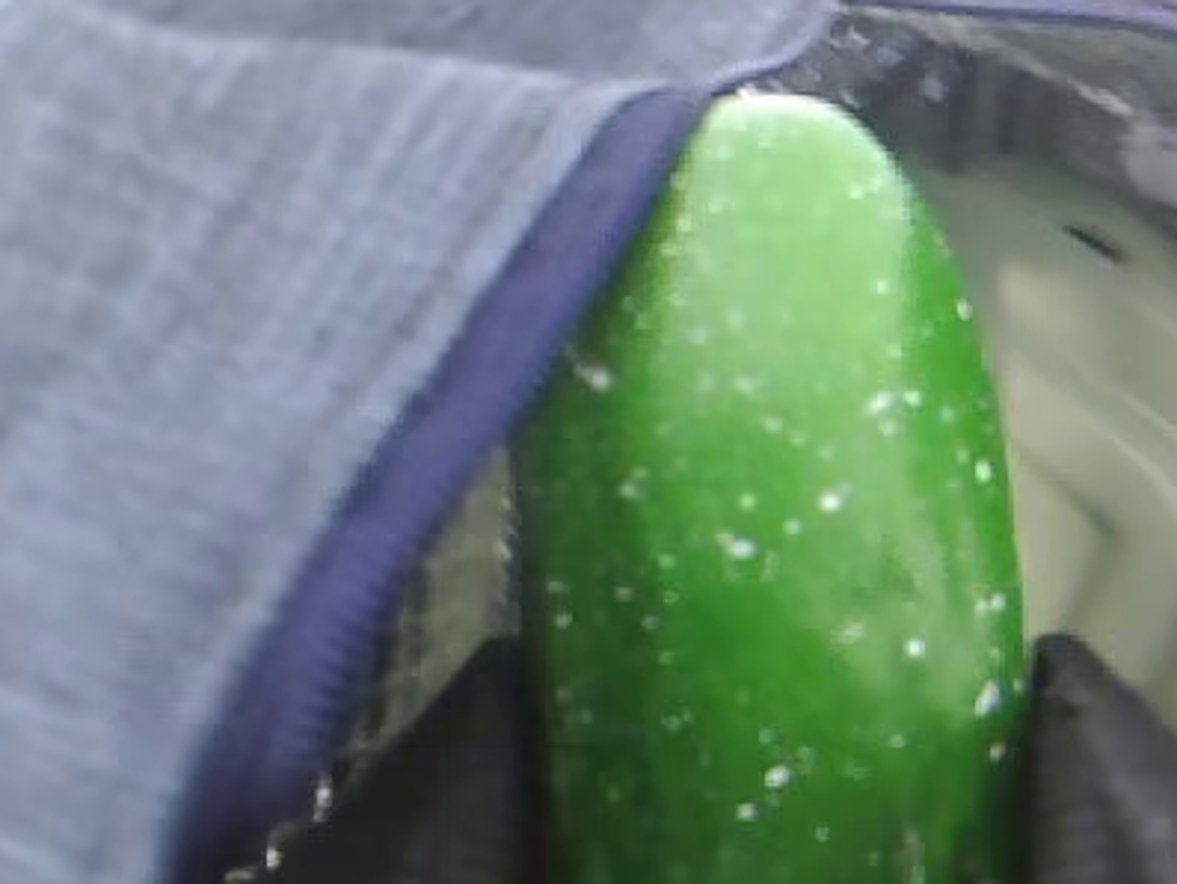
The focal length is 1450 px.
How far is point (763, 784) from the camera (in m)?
0.097
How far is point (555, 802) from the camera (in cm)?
10.2
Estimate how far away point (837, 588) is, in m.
0.097
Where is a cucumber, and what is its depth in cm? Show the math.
Pixel: (769, 665)
Edges: (533, 664), (1022, 640)
Apparent size = sqrt((1022 - 533)^2 + (664 - 640)^2) = 490 px
True size: about 3.5 cm
Distance = focal length * true size / apparent size = 1450 * 3.5 / 490 = 10.4 cm
